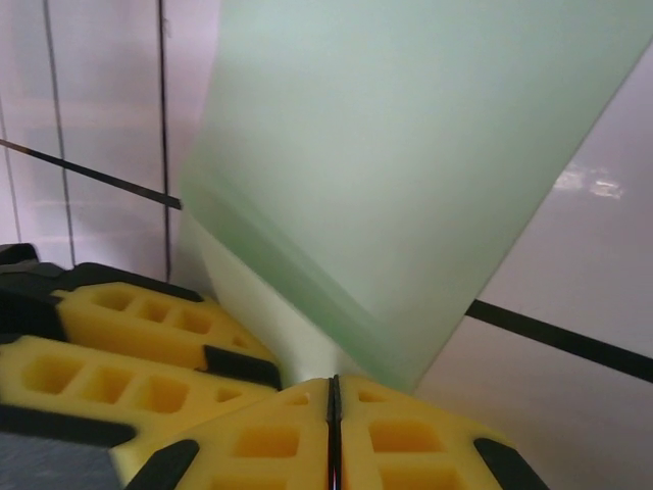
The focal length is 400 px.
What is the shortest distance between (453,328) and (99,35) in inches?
6.64

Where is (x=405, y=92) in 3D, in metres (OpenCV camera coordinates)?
(0.016, -0.031, 0.080)

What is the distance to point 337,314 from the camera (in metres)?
0.103

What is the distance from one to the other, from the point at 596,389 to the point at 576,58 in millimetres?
54

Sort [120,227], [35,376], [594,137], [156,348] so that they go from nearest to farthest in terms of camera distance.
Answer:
1. [594,137]
2. [35,376]
3. [156,348]
4. [120,227]

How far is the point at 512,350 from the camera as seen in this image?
2.99 inches

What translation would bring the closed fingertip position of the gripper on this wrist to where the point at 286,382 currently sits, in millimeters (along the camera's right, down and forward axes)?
(-14, 6, 28)

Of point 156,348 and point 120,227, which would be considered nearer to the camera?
point 156,348

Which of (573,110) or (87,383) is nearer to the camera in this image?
(573,110)

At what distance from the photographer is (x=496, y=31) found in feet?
0.223

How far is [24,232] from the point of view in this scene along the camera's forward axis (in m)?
0.272

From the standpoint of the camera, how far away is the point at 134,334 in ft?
0.355

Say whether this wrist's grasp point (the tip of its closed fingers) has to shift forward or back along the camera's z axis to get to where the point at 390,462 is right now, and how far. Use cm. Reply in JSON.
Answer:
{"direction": "back", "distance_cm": 3.6}

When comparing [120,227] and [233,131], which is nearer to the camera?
[233,131]

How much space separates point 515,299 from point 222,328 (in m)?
0.083

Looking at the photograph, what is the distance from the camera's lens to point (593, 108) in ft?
0.201

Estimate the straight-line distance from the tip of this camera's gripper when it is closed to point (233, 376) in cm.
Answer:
3.4

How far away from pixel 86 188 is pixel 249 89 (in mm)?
126

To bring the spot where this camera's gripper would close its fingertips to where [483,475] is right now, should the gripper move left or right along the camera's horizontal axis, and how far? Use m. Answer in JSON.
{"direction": "right", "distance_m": 0.019}

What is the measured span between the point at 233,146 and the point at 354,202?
0.149ft

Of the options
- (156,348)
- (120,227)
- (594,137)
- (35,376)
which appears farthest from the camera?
(120,227)

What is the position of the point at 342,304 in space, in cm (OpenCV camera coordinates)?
(0.4, 1.4, 10.1)

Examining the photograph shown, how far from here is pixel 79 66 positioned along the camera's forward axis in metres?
0.172

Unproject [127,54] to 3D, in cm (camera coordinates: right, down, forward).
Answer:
(-7.2, -7.1, 14.5)

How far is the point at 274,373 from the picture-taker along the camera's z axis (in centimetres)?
11.5

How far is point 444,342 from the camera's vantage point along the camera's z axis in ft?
0.279
